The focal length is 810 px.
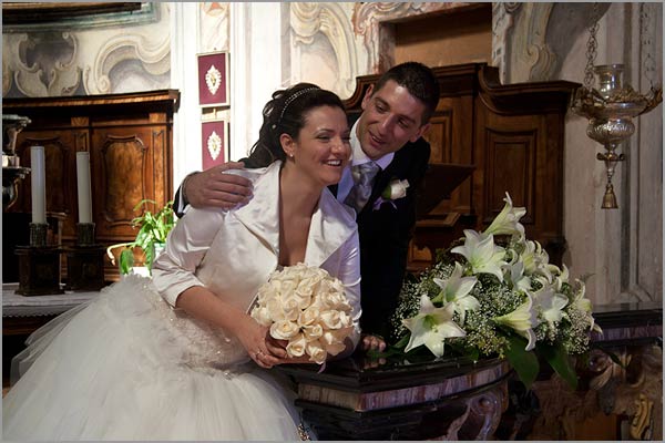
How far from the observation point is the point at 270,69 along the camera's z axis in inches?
335

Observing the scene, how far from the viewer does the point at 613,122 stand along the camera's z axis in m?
4.45

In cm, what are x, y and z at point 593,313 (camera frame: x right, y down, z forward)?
(103, 37, 321)

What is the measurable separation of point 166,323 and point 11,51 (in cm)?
856

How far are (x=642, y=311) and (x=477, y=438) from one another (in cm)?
134

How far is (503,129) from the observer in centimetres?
621

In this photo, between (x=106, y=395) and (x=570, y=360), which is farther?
(x=570, y=360)

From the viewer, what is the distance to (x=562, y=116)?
5969 mm

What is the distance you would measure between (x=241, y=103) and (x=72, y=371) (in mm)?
6575

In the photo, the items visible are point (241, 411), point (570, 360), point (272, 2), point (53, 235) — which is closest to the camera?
point (241, 411)

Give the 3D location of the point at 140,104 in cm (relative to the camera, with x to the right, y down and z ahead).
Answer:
(-214, -130, 905)

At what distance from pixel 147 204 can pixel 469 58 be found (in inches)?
159

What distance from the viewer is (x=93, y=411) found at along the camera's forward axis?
210cm

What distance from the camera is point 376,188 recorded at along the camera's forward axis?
2457 millimetres

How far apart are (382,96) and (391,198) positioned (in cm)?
34

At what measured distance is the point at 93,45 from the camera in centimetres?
970

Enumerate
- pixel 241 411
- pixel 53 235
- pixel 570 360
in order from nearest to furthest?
pixel 241 411
pixel 570 360
pixel 53 235

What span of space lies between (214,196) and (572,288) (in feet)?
4.04

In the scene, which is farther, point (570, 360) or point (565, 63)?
point (565, 63)

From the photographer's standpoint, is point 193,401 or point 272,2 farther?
point 272,2

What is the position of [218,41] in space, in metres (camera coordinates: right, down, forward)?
(-1.24, -1.97, 8.88)

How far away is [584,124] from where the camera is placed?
19.4ft

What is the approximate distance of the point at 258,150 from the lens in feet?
7.59
